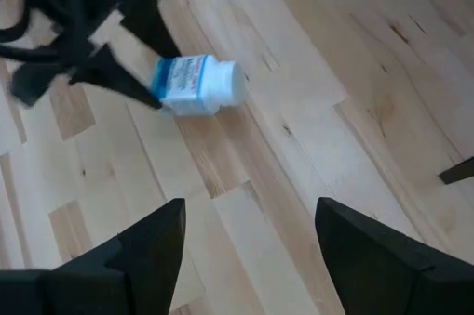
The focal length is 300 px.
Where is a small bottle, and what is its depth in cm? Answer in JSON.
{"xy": [198, 83], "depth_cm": 26.2}
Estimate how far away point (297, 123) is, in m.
0.316
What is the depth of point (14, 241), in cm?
34.3
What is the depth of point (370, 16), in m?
0.330
